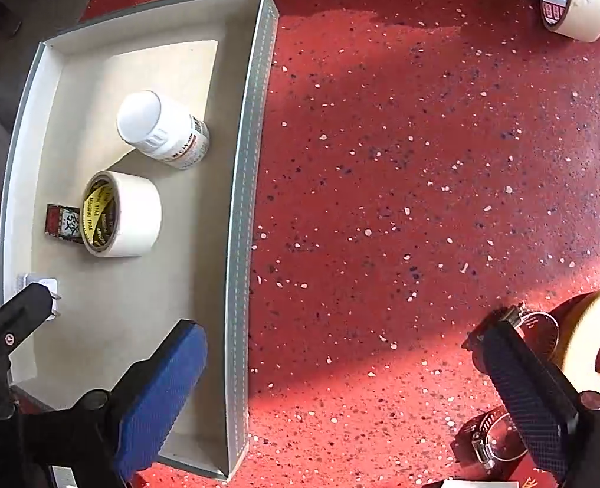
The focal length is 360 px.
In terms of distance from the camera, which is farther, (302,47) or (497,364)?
(302,47)

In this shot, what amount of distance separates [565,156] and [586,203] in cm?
3.2

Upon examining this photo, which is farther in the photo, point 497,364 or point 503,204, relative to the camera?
point 503,204

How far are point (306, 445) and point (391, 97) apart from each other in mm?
216

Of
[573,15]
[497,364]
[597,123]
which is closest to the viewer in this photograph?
[497,364]

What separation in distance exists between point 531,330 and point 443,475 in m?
0.108

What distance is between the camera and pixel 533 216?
0.175 meters

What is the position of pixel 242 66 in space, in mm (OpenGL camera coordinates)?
(-38, 110, -206)

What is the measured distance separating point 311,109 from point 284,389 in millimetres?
166

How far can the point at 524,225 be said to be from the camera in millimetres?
176

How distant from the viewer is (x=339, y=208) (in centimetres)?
19.8

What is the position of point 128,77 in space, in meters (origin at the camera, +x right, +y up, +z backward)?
(-0.128, 0.117, -0.225)

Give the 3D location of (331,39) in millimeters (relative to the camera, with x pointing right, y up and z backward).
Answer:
(17, 126, -199)

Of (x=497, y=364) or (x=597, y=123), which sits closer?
(x=497, y=364)

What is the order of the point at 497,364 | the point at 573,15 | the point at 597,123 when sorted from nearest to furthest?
the point at 497,364 → the point at 573,15 → the point at 597,123

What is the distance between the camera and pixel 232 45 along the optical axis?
20.8 cm

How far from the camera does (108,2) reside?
24.1cm

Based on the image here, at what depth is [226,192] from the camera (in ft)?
0.680

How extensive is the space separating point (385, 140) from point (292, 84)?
2.60 inches

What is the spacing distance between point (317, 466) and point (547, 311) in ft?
0.557

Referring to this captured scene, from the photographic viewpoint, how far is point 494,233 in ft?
0.591

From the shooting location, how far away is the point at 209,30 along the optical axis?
209 mm

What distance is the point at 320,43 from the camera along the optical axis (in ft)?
0.657
